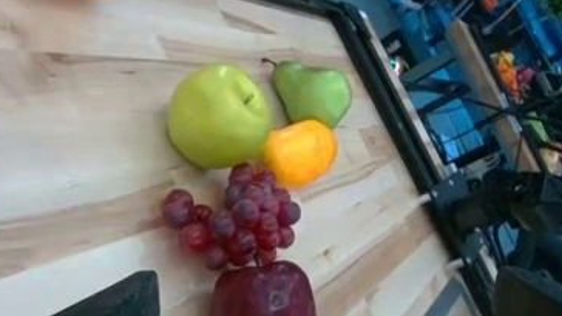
Depth estimate for the point at x=195, y=67, please. Give it in millimetres.
Estimated at 449 mm.
The point at x=521, y=99 is how far from the camera (millimetres)?
Maybe 1987 mm.
Looking at this photo, is the point at x=250, y=230 farther from the camera than the point at x=448, y=100?
no
If I'm looking through this camera, how far away is the point at x=132, y=147 (millimetres)?
The point at x=132, y=147 sits about 346 mm away.
What is the depth value of the point at x=111, y=213 (millimetres)?
Close to 305 mm.
Distance between the point at x=74, y=158 and the point at x=132, y=147 please
Give it in millimetres.
About 48 mm apart.
Can you measure the point at x=521, y=99 to the point at x=448, y=100 (millimetres)?
Around 666 mm.
Along the viewing direction, how far away is the point at x=74, y=158 (millimetres)?
Roughly 304 mm.
